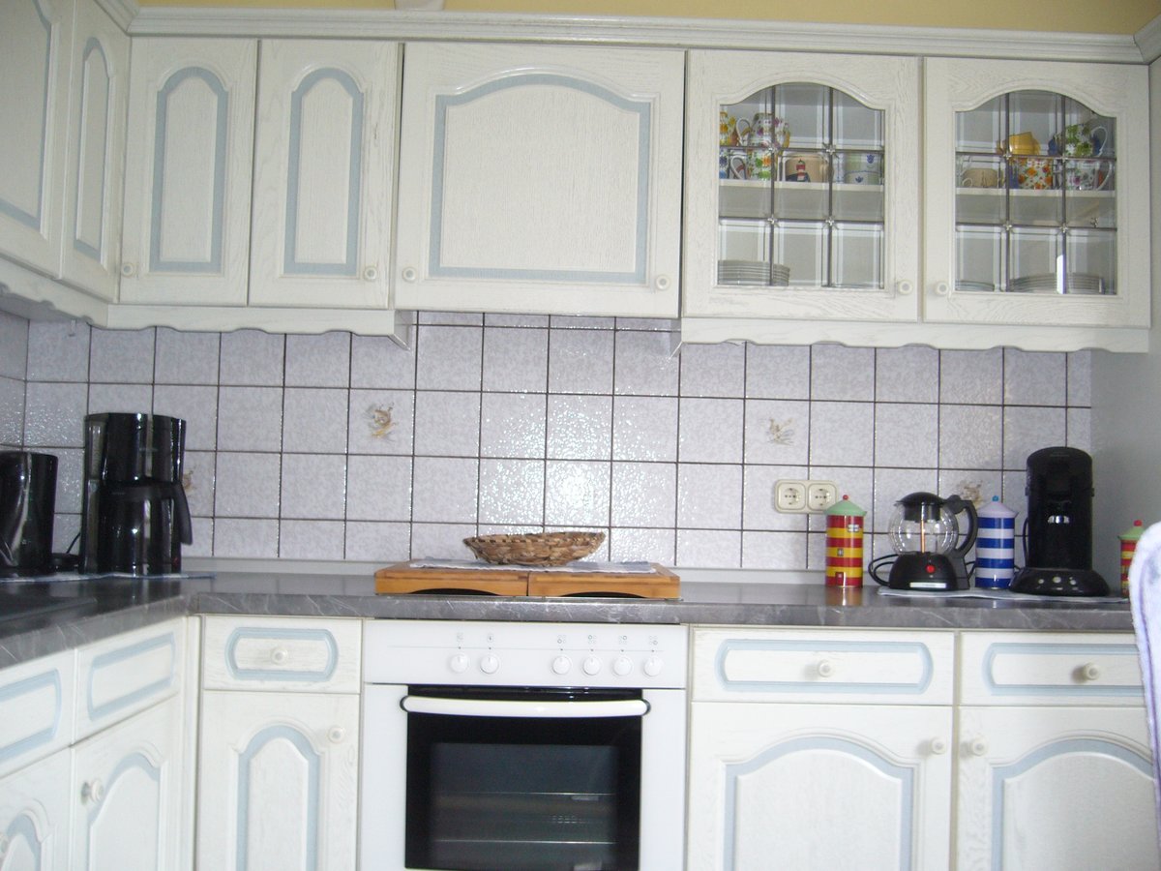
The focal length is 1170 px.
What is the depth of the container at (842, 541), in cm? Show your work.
Edge pixels: (846, 495), (843, 587)
Real size ≈ 20.9 cm
Apparent size = √((846 − 843)² + (587 − 495)²) = 92 px
Depth = focal length × real size ÷ apparent size = 1170 × 20.9 ÷ 92 = 265.8 cm
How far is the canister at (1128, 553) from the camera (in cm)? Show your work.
Edge pixels: (1140, 519), (1122, 596)
Real size ≈ 16.6 cm
Apparent size = √((1140 − 1122)² + (596 − 519)²) = 79 px
Depth = focal length × real size ÷ apparent size = 1170 × 16.6 ÷ 79 = 245.8 cm
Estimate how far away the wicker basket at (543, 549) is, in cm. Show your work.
Edge pixels: (464, 543), (602, 543)
Real size ≈ 29.1 cm
Apparent size = 602 − 464 = 138 px
Depth = focal length × real size ÷ apparent size = 1170 × 29.1 ÷ 138 = 246.7 cm
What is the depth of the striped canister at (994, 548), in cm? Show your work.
Edge pixels: (995, 496), (994, 589)
Real size ≈ 20.3 cm
Apparent size = √((995 − 994)² + (589 − 496)²) = 93 px
Depth = focal length × real size ÷ apparent size = 1170 × 20.3 ÷ 93 = 255.4 cm
